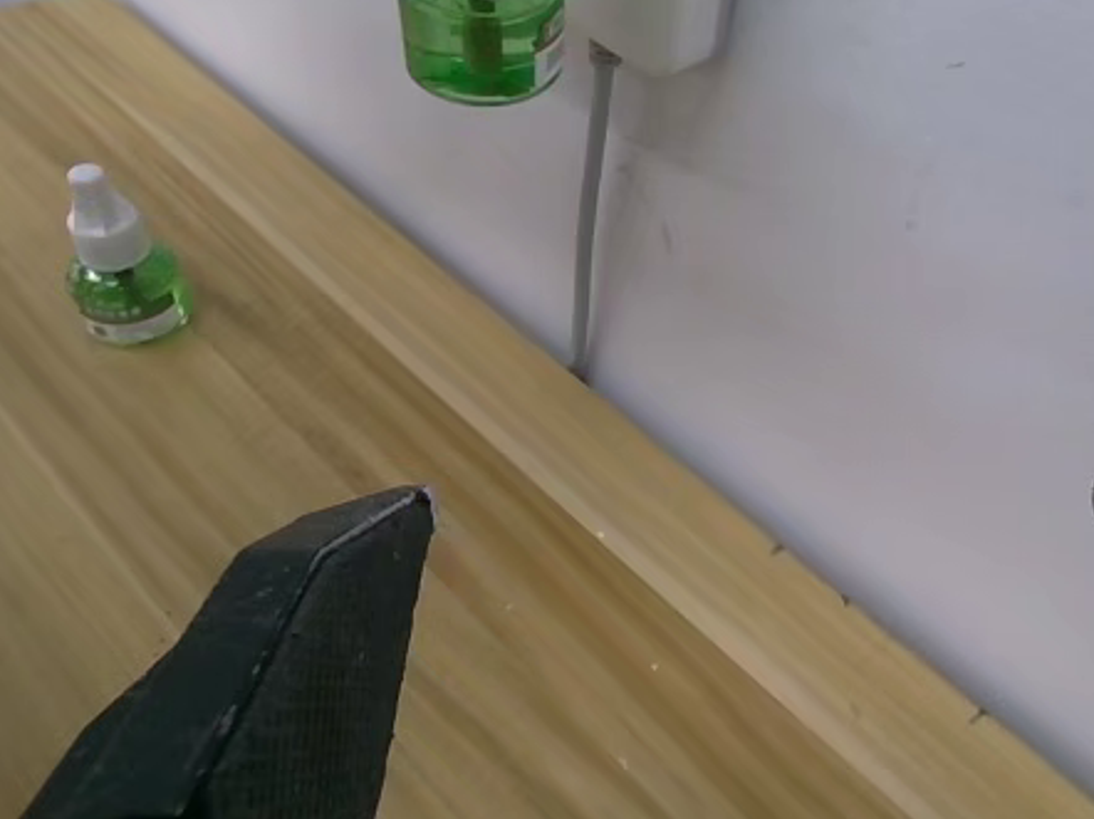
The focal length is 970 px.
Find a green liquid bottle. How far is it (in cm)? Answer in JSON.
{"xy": [481, 40], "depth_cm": 24.1}
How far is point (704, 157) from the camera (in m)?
0.317
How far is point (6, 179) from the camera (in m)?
0.461
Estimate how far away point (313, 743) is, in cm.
7.1
